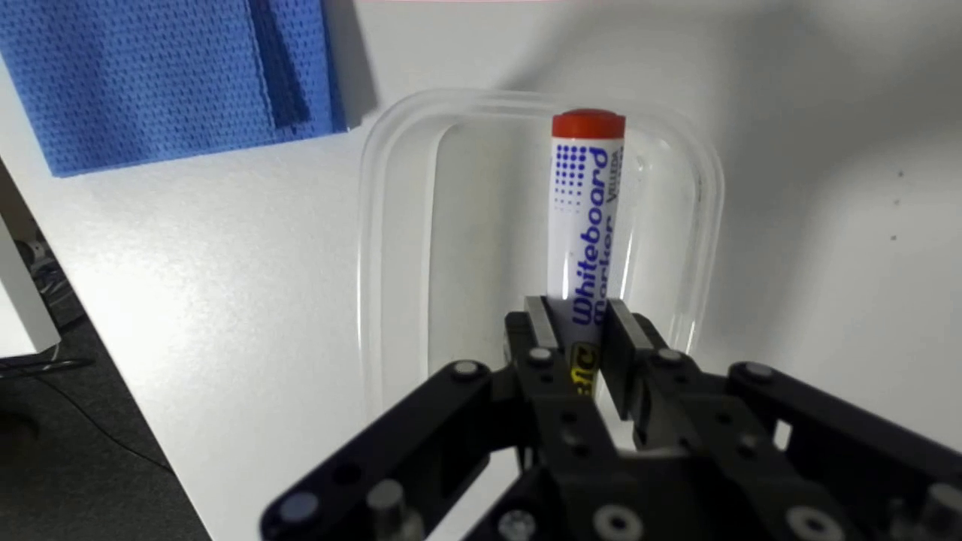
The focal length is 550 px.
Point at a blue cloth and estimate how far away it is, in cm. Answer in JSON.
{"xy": [158, 80], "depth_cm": 21.7}
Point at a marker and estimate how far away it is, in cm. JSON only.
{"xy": [586, 128], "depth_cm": 14.0}
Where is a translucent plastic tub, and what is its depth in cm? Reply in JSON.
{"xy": [455, 164], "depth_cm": 22.7}
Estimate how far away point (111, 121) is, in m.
0.224
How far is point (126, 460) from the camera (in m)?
1.413
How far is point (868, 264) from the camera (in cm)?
22.6
